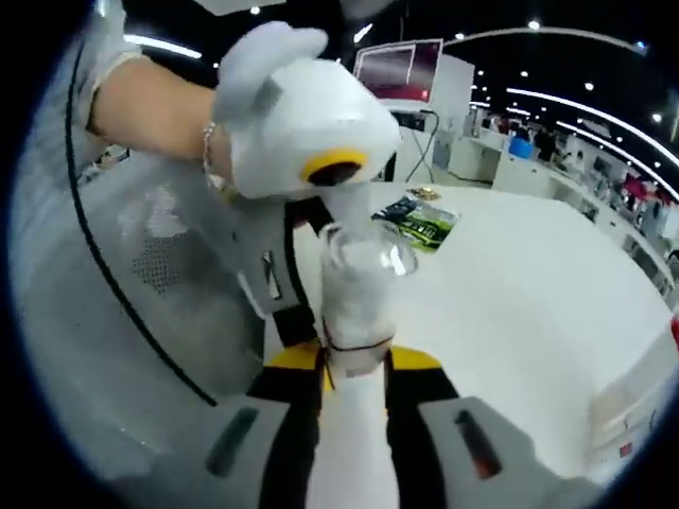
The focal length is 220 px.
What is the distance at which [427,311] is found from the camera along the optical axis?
0.642 feet

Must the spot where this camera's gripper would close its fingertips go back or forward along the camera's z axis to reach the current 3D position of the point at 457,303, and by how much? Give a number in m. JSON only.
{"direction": "forward", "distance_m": 0.074}

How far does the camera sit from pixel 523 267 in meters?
0.251

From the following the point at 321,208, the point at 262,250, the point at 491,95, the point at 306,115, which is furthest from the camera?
the point at 491,95

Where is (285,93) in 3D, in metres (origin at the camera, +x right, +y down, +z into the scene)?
(-0.024, -0.056, 0.063)

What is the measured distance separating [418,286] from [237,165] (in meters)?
0.201

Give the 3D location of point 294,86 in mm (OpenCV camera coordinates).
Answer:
(-21, -59, 63)

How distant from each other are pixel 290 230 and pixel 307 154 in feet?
0.197

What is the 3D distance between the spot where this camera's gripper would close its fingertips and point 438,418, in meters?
0.083

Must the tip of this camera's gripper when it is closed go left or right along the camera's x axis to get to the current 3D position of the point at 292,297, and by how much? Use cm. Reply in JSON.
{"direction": "left", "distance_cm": 4.4}

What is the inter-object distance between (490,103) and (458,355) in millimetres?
6026

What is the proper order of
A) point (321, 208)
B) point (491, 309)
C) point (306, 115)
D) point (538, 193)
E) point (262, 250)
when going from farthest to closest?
point (538, 193), point (491, 309), point (321, 208), point (262, 250), point (306, 115)

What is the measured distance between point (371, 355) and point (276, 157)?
0.098m

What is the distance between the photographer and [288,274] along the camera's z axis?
0.119 meters

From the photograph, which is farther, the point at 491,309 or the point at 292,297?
the point at 491,309

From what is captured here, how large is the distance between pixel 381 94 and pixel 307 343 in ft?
2.368

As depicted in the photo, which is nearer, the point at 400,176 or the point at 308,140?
the point at 308,140

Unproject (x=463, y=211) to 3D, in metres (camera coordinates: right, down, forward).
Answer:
(0.223, -0.076, 0.402)

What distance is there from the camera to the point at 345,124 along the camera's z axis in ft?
0.225

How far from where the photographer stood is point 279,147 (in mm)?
69

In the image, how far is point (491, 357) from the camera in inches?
5.78

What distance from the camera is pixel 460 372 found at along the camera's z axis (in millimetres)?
140

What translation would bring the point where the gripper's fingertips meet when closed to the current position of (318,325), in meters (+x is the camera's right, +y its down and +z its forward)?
(-0.039, 0.009, 0.053)

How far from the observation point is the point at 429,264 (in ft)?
0.841

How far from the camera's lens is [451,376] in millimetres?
138

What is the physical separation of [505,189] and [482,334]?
3.000m

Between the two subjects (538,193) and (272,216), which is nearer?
(272,216)
